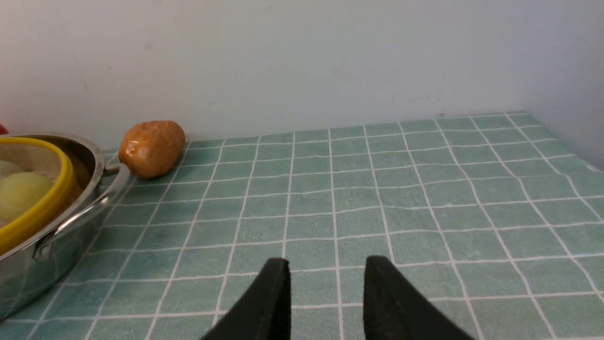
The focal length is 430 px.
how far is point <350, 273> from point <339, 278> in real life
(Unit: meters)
about 0.010 meters
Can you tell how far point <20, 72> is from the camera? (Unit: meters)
about 0.559 meters
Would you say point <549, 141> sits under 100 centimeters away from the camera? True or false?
true
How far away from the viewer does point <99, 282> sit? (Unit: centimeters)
about 37.8 centimeters
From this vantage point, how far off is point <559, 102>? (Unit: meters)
about 0.576 meters
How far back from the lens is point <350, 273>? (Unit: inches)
about 14.0 inches
